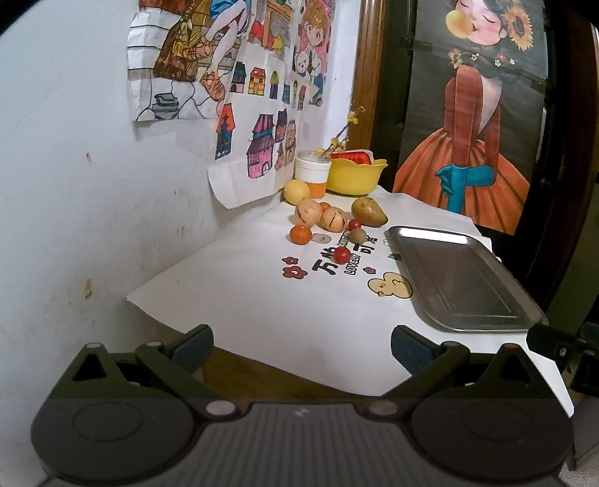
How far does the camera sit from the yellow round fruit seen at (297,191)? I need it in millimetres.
578

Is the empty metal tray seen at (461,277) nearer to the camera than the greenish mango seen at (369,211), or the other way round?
empty metal tray

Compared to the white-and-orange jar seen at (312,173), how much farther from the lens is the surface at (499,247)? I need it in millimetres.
392

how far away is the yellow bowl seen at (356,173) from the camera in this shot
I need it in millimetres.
658

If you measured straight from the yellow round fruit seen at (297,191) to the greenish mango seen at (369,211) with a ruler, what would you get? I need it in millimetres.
160

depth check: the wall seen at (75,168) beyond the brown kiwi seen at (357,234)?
no

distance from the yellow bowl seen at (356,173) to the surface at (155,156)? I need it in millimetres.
509

